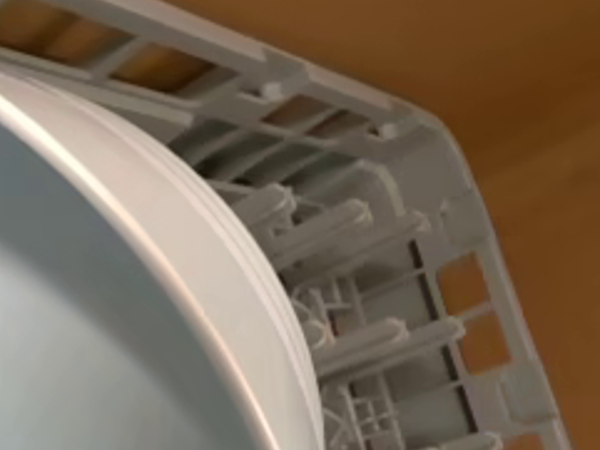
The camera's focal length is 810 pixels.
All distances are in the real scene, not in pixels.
| the spot at (431, 70) to the spot at (220, 110) straight line | 0.118 meters |
| est. distance the spot at (489, 272) to the spot at (563, 331) | 0.123 meters |
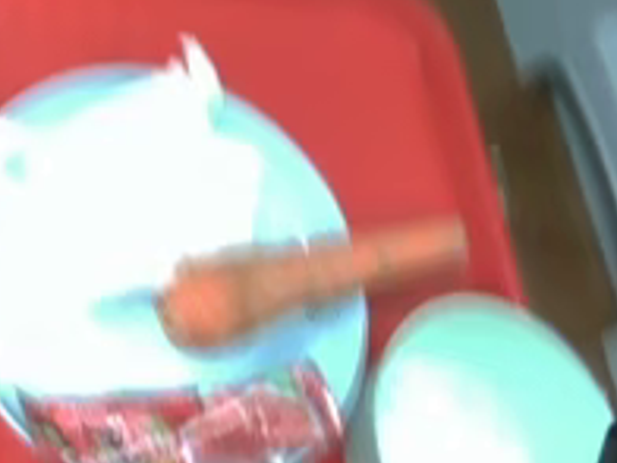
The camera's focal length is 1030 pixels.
| the spot at (92, 17) to the spot at (48, 159) straight line | 0.088 meters |
| est. distance the spot at (206, 341) to the spot at (124, 411) | 0.042 meters |
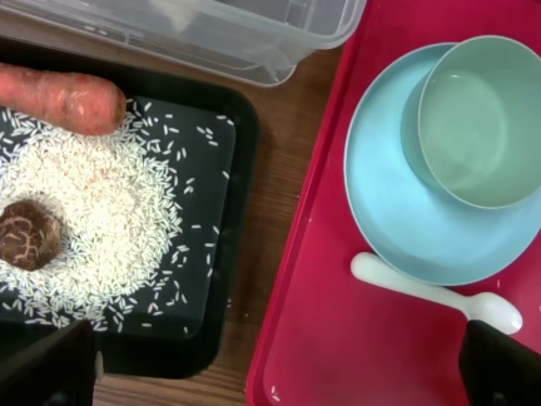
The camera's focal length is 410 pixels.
| the spot at (56, 392) to the spot at (437, 352) straight line | 0.323 meters |
| est. distance the spot at (393, 380) to the spot at (514, 260) | 0.137 meters |
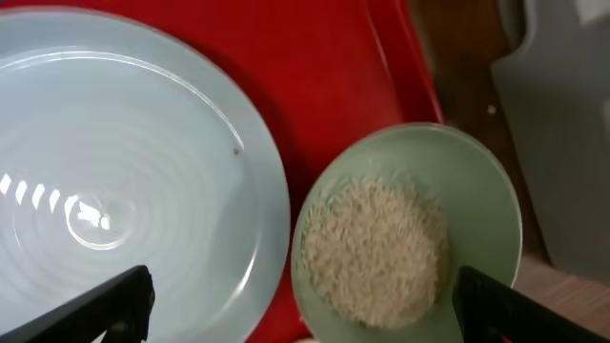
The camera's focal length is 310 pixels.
| the spot at (62, 318) to the spot at (180, 308) straight line | 0.109 meters |
| est. distance the spot at (409, 244) to the spot at (562, 322) | 0.114 meters |
